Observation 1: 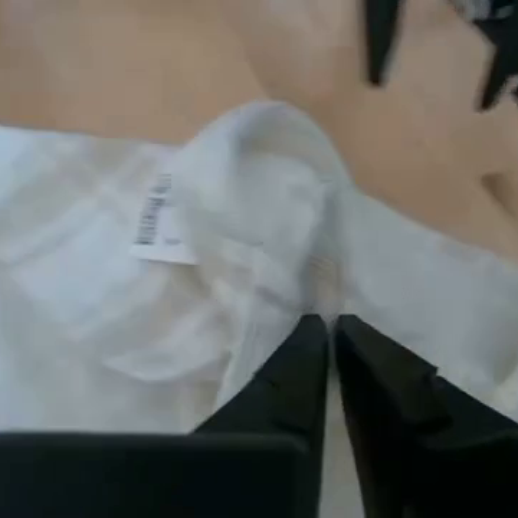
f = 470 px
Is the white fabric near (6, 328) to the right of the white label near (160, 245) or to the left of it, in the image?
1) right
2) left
2)

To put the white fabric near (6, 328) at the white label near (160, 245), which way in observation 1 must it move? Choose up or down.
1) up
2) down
1)

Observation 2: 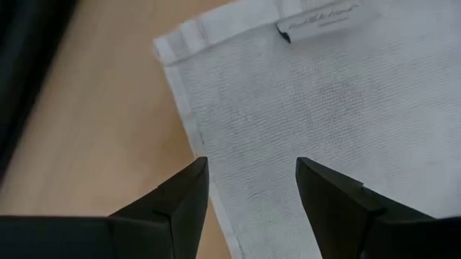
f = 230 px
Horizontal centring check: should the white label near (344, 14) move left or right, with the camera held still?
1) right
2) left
2)

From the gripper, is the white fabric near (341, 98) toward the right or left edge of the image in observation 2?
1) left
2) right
2)

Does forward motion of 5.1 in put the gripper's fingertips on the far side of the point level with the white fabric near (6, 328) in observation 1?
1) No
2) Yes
2)

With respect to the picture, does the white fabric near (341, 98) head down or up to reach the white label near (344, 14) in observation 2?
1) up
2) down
1)

